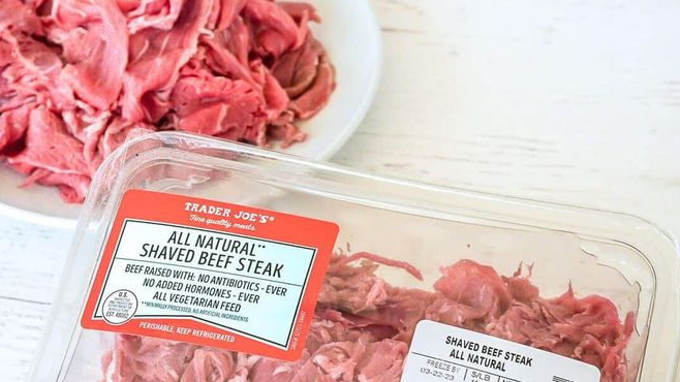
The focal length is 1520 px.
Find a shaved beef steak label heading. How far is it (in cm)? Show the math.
Location: (210, 273)
Endpoints: (97, 268), (321, 280)
Span in pixels = √((321 - 97)² + (280 - 268)²) = 224 px
True span ≈ 8.7 cm
Depth = focal length · true span / span in pixels = 1520 · 8.7 / 224 = 59.0 cm
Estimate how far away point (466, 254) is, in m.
0.617
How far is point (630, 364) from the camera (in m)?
0.582
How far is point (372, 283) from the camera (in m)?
0.601
